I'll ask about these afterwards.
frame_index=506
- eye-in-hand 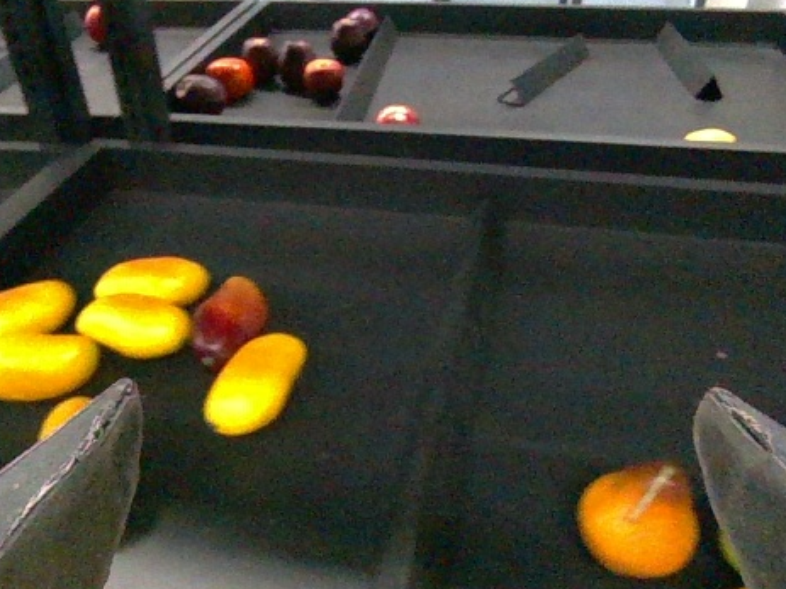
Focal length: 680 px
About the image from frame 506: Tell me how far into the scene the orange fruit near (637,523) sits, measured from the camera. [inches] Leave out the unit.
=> 17.9
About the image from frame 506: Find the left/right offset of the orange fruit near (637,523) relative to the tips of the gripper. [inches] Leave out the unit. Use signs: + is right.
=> 7.0
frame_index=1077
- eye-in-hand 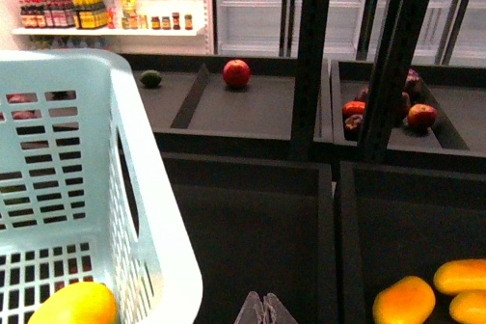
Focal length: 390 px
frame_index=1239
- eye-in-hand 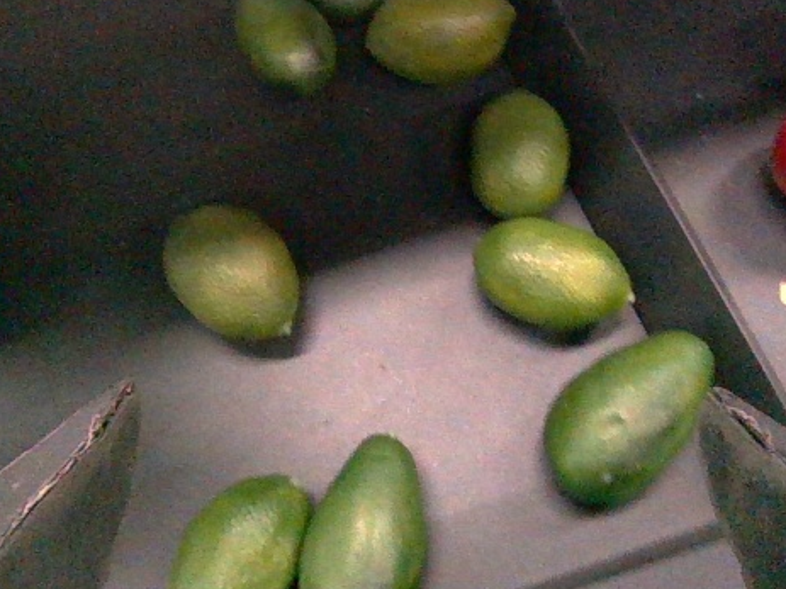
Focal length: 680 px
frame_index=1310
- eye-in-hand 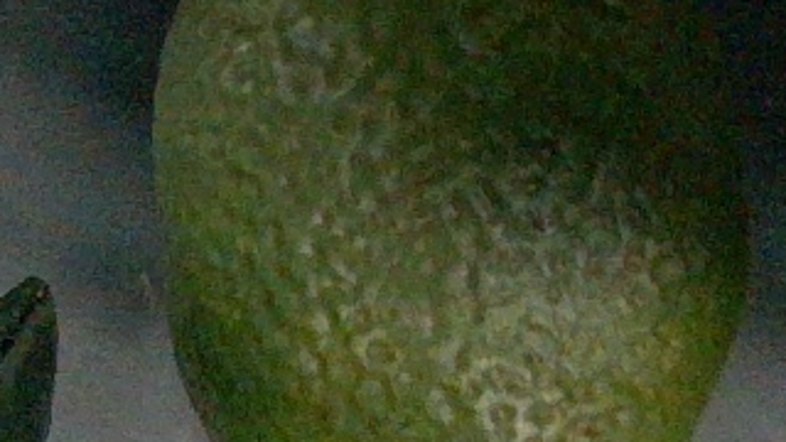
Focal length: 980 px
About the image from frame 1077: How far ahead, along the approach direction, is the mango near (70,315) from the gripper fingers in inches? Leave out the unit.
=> 5.6
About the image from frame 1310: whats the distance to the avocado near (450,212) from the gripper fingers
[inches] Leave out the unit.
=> 1.0
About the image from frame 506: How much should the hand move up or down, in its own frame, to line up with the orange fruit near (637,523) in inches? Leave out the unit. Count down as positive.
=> 12.4
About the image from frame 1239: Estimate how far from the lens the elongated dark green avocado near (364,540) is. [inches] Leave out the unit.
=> 11.4
